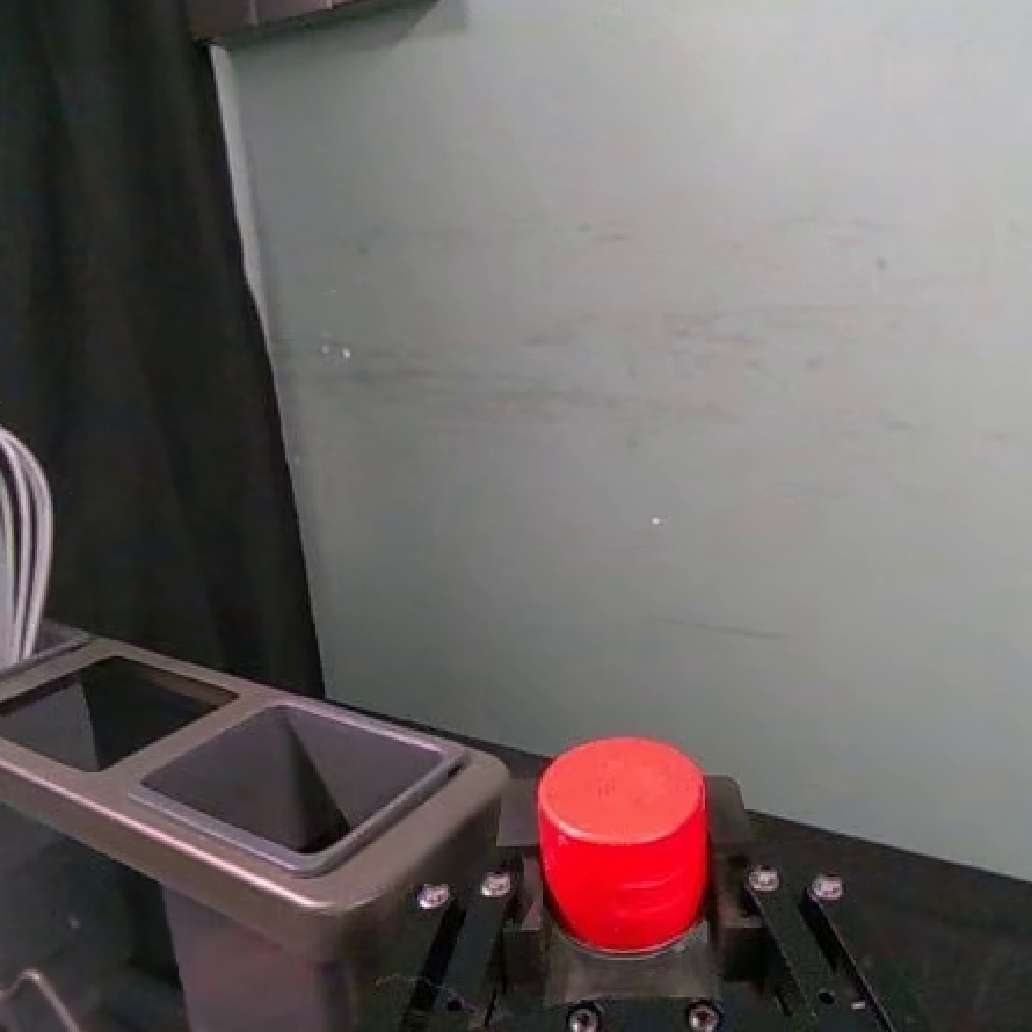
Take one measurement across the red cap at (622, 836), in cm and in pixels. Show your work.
Real size ~ 3.0 cm
Endpoints: (622, 738), (622, 951)
Apparent size = 951 - 738 = 213 px
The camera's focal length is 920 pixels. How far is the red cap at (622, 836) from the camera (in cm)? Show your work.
Distance = focal length * real size / apparent size = 920 * 3.0 / 213 = 13.0 cm
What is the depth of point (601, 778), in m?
0.135
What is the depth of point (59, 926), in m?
0.295
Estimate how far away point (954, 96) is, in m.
0.586
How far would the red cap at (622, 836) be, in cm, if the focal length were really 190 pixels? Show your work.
Distance = focal length * real size / apparent size = 190 * 3.0 / 213 = 2.7 cm
